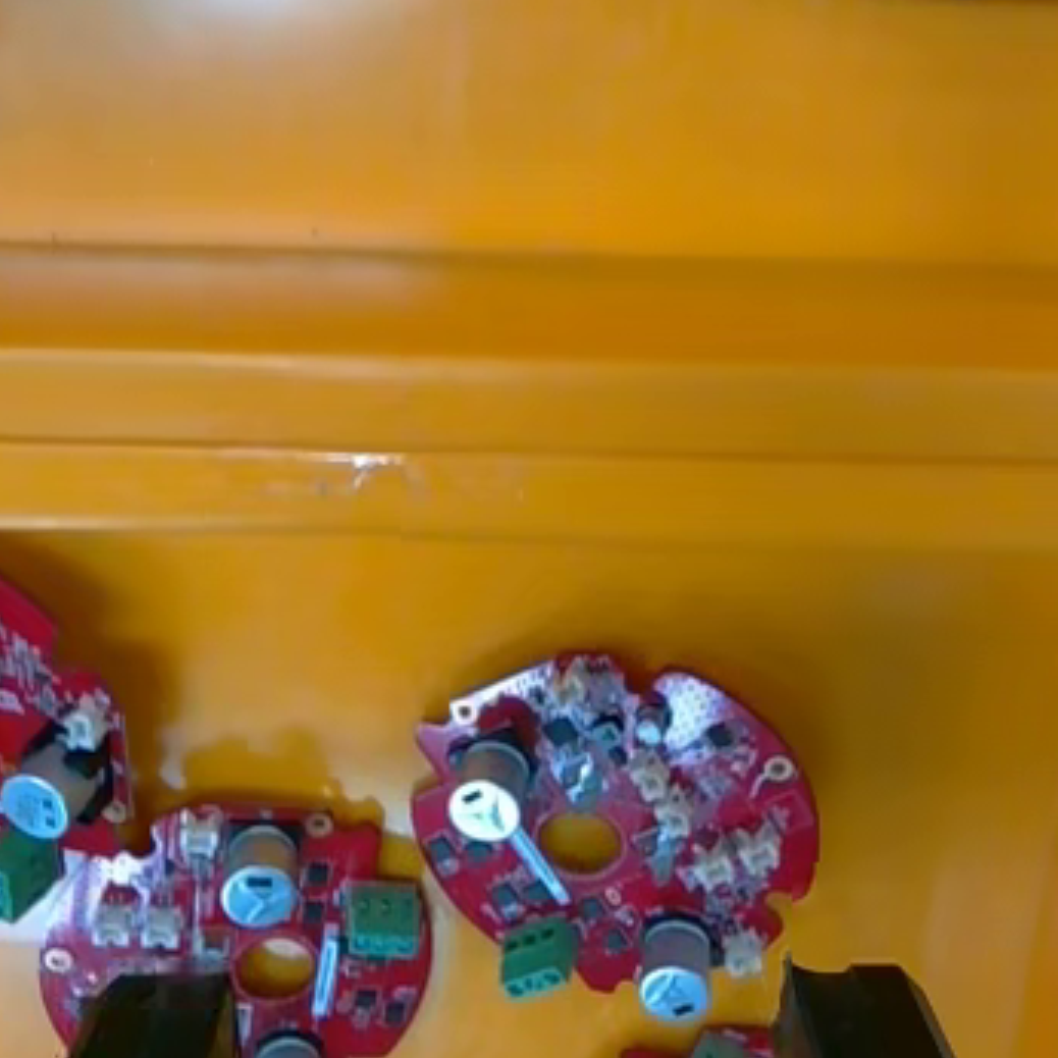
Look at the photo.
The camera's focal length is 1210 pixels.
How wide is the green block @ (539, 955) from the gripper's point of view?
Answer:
1.7 centimetres
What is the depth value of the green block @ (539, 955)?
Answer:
27.7 centimetres
